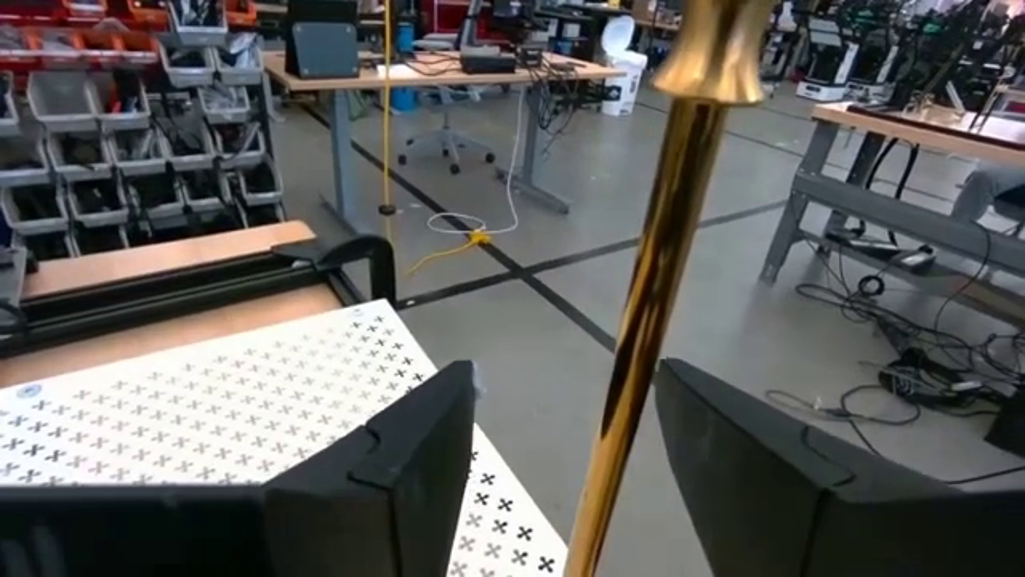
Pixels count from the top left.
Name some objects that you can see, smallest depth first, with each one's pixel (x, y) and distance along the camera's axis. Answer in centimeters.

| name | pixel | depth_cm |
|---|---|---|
| wooden workbench | [53, 278] | 56.4 |
| gray storage bin | [10, 117] | 154.7 |
| gray storage bin | [24, 161] | 161.7 |
| gray storage bin | [61, 101] | 162.7 |
| gray storage bin | [74, 156] | 168.1 |
| gray storage bin | [50, 213] | 169.1 |
| gray storage bin | [135, 112] | 172.9 |
| gray storage bin | [92, 204] | 176.0 |
| gray storage bin | [184, 68] | 176.8 |
| gray storage bin | [135, 153] | 177.8 |
| gray storage bin | [241, 61] | 185.7 |
| gray storage bin | [151, 194] | 186.9 |
| gray storage bin | [220, 104] | 187.6 |
| gray storage bin | [236, 146] | 197.6 |
| gray storage bin | [260, 185] | 207.3 |
| office desk | [849, 197] | 217.0 |
| office desk | [444, 71] | 240.1 |

